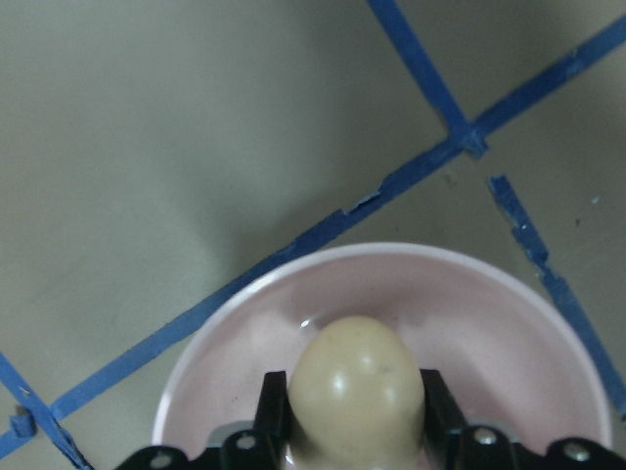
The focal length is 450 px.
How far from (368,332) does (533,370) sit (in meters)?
0.082

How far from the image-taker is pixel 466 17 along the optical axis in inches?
7.44

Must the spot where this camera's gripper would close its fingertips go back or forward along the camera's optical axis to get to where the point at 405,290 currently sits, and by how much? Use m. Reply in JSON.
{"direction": "forward", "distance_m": 0.026}

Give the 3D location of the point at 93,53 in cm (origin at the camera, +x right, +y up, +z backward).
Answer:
(-9.3, 7.7, -19.0)

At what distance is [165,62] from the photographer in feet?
0.627

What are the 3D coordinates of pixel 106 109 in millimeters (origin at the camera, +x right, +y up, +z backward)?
(-90, 55, -194)

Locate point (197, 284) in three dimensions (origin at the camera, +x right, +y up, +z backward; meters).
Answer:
(-0.054, -0.022, -0.207)

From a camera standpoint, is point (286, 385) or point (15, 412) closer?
point (286, 385)

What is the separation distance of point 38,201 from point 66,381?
85mm

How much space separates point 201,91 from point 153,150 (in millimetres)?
33

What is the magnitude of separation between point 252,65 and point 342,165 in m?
0.057

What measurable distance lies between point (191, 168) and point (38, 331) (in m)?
0.105

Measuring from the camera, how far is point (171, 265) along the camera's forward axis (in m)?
0.206

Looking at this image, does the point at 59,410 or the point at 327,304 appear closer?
the point at 327,304

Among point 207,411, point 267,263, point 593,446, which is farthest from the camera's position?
point 267,263

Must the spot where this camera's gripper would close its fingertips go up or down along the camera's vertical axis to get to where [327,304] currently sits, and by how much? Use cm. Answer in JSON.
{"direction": "up", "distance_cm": 2.9}

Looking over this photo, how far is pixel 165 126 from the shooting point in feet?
0.642

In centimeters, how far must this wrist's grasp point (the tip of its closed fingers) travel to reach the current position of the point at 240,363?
5.2

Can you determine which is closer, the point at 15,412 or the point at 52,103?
the point at 52,103

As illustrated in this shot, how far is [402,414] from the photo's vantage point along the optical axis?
5.09 inches

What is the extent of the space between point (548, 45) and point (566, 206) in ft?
0.228

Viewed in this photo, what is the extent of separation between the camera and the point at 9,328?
8.26 inches

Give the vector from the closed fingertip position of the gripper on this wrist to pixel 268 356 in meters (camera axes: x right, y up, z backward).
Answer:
(-0.033, 0.006, -0.035)

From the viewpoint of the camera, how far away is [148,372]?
0.702ft

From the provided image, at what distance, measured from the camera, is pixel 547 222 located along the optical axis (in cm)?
20.4

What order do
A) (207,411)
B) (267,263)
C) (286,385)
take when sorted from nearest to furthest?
(286,385), (207,411), (267,263)

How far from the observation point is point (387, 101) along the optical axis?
0.195 metres
